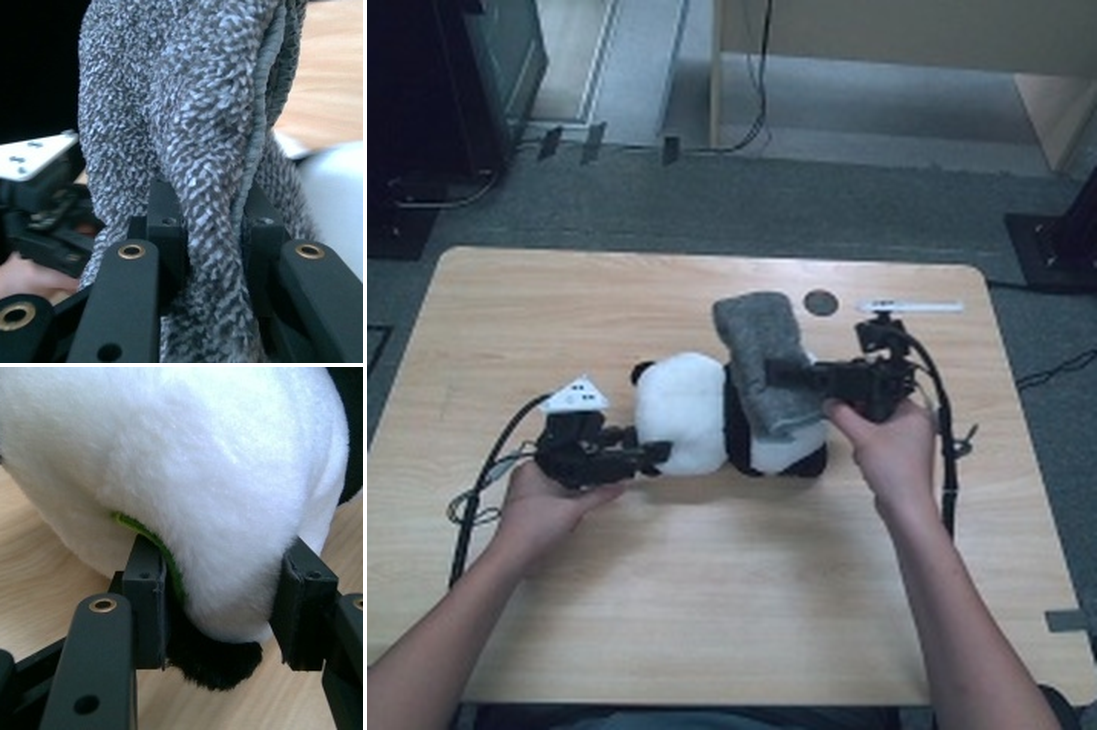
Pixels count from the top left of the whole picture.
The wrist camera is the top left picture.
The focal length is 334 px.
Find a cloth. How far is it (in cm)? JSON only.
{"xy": [187, 110], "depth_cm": 8.1}
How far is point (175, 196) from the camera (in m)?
0.09
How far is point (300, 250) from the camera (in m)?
0.07
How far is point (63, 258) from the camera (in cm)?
24.4
